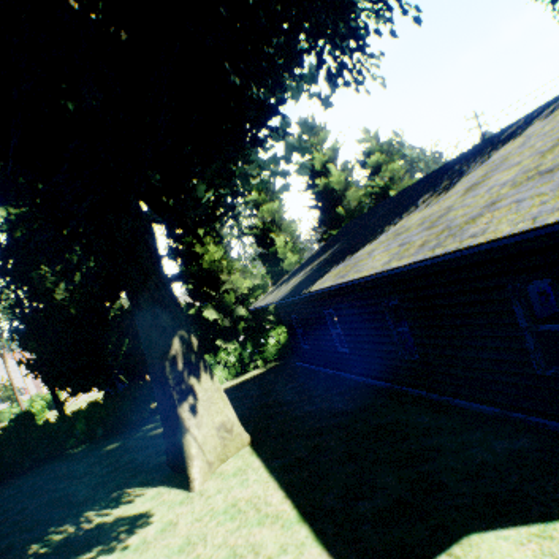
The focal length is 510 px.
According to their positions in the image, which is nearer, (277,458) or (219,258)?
(277,458)

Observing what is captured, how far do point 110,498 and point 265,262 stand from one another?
69.5 feet

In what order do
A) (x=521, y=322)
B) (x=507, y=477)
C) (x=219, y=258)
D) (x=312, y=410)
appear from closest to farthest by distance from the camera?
(x=507, y=477) < (x=521, y=322) < (x=312, y=410) < (x=219, y=258)

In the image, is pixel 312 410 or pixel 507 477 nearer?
pixel 507 477

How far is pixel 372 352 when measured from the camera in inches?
608

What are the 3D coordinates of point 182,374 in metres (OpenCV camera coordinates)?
(-2.71, 2.68, 13.60)

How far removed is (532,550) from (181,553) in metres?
5.96

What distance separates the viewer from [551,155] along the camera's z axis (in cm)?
834

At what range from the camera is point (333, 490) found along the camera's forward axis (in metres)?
9.42

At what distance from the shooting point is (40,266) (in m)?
32.6

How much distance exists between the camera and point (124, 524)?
11342mm

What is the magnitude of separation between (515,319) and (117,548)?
9.08 m

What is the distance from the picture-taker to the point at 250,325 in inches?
1161

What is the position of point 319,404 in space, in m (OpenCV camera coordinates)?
(1.24, 4.16, 16.29)

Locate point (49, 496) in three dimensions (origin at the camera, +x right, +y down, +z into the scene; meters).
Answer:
(-8.26, 7.81, 16.72)

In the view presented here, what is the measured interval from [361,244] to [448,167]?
383cm

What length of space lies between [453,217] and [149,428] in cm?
1841

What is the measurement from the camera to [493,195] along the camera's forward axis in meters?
8.79

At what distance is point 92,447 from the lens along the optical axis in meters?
23.5

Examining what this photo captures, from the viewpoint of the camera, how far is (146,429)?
23.0 meters

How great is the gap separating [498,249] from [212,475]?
8.72 m

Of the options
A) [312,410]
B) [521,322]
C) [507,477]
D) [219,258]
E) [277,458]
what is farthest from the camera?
[219,258]

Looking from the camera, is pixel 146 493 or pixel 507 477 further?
pixel 146 493
